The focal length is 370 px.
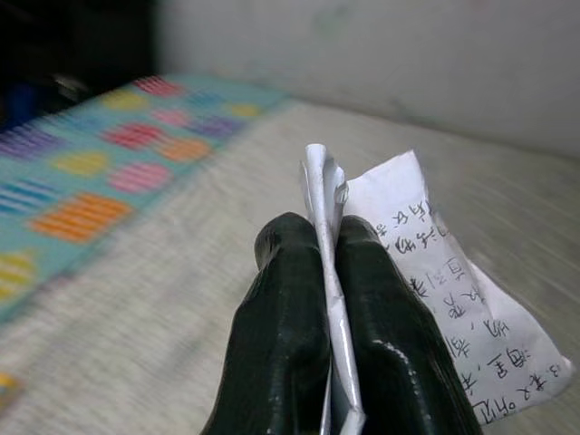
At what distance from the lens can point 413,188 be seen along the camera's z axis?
4.91 inches

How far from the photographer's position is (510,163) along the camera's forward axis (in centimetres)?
105.6

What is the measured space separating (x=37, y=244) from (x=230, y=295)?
0.342 meters

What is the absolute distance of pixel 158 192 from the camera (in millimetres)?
772

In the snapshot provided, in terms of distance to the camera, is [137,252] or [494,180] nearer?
[137,252]

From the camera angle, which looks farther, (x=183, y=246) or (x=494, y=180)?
(x=494, y=180)

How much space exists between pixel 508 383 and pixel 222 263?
538 millimetres

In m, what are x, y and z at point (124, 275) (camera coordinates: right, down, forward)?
(-0.256, 0.093, 0.570)

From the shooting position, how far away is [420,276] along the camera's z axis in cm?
11.4

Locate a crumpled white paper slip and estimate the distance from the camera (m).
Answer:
(427,273), 0.114 m

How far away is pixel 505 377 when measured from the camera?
10.2 centimetres

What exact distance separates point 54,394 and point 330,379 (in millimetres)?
479

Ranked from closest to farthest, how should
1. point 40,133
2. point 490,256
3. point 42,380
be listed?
point 42,380, point 490,256, point 40,133

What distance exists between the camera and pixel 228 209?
738mm

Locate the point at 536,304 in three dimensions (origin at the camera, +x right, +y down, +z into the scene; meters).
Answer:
(0.407, 0.145, 0.606)

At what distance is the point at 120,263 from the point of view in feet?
1.940

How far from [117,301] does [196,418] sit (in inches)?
8.47

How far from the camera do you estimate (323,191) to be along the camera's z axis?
8.7cm
